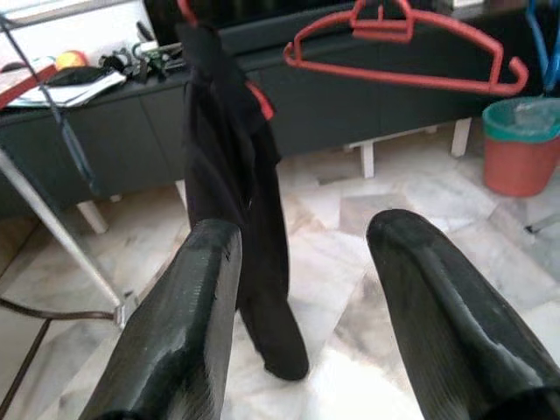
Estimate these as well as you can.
The distance from the camera to the surface at <437, 214> is 122 cm.
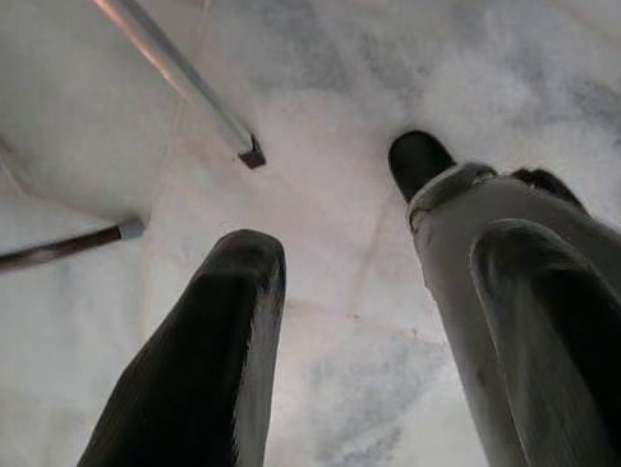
The distance from the camera to the surface at <245, 355> is 7 cm.
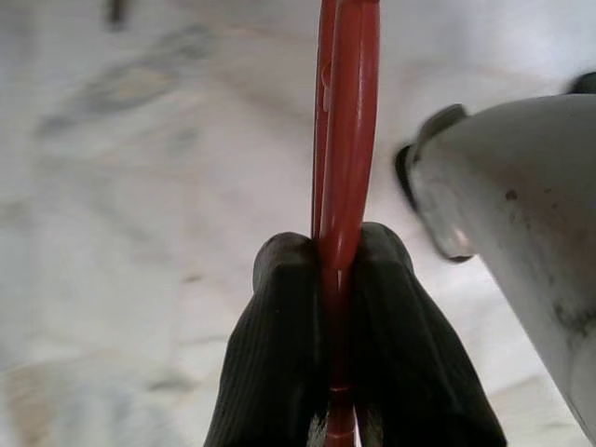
The distance from the camera to the surface at <448, 327> is 6 cm.
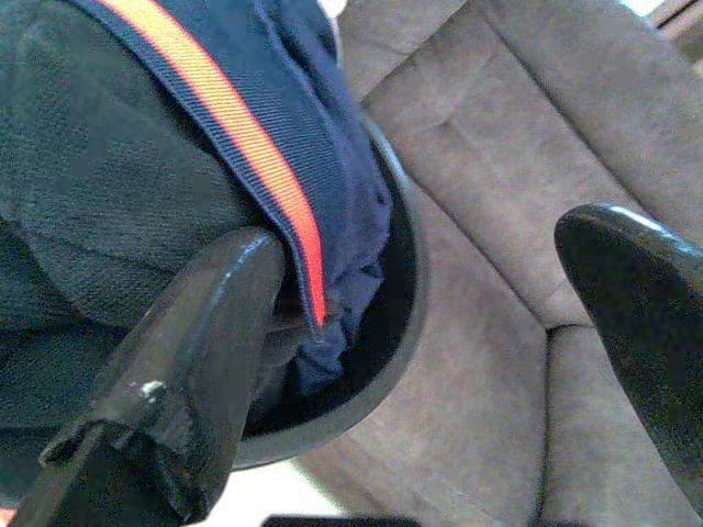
The distance from the camera to the surface at <481, 178> is 89 cm.
